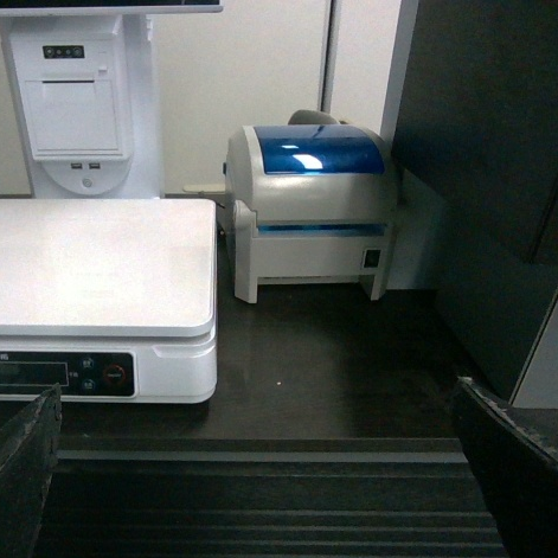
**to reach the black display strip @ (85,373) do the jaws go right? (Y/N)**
N

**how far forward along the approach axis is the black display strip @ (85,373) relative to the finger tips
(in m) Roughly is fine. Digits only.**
0.21

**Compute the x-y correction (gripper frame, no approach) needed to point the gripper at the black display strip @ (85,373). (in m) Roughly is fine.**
left 0.11 and down 0.17

